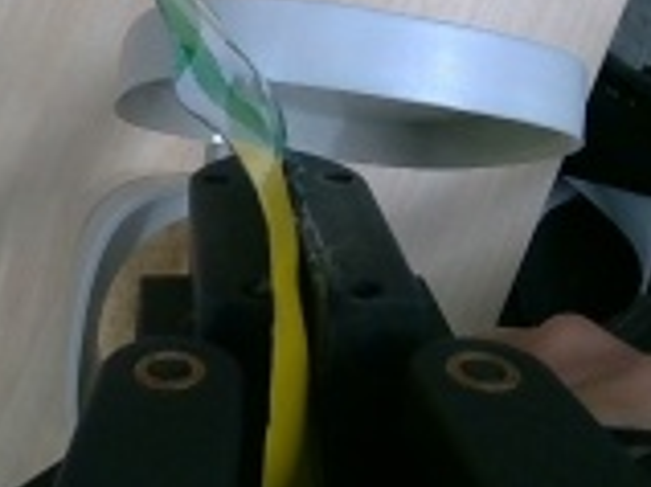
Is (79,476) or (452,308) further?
(452,308)

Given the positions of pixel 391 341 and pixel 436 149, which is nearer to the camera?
pixel 391 341

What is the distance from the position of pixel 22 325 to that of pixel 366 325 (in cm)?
22.3

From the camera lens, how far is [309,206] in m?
0.099

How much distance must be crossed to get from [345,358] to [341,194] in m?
0.029

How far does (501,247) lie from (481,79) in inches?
8.38

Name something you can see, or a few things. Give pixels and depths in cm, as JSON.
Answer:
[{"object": "white bowl", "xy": [391, 67], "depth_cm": 11.9}]

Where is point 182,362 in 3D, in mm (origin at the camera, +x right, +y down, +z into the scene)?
(-12, 10, 74)

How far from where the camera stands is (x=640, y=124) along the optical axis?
411mm

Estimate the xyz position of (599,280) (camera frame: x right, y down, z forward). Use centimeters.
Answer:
(11.2, 1.4, 39.3)

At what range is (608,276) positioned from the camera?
393 millimetres

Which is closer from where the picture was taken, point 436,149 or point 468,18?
point 436,149

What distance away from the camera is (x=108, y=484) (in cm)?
5.9

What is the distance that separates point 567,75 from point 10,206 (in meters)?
0.199

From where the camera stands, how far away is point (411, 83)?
0.392 ft

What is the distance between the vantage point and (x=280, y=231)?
97 mm

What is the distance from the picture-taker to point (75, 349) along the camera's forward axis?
28.1 cm

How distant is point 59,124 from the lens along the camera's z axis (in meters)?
0.277
